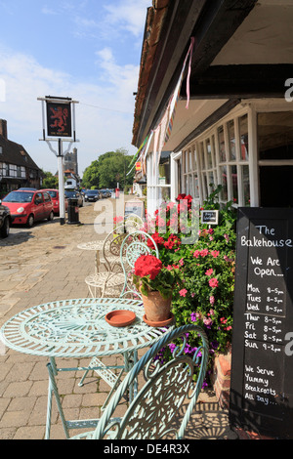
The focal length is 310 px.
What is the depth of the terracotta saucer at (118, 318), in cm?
194.4
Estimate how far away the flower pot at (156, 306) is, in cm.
187.2
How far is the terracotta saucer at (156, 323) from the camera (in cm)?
186.6
